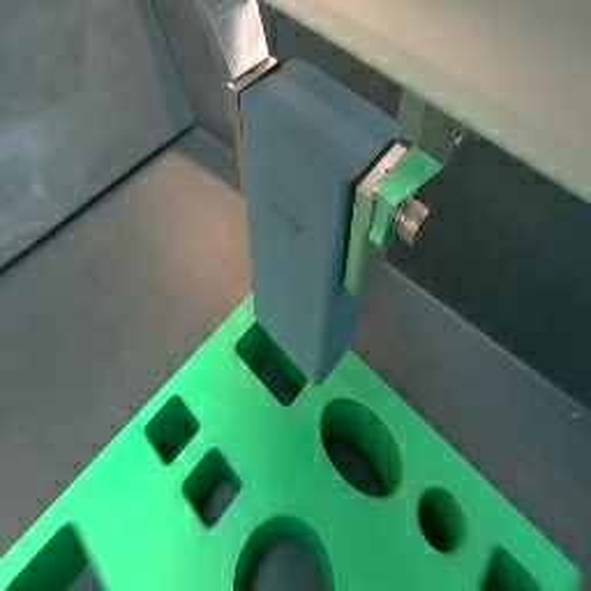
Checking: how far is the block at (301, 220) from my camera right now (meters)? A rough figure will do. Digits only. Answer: 0.13
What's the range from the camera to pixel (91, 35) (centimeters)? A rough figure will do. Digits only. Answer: 40
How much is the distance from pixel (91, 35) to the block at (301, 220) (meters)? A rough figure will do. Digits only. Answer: 0.40
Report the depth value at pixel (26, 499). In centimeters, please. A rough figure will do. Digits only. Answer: 25
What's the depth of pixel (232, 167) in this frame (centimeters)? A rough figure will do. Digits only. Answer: 42
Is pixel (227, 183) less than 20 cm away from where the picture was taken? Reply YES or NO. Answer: NO.
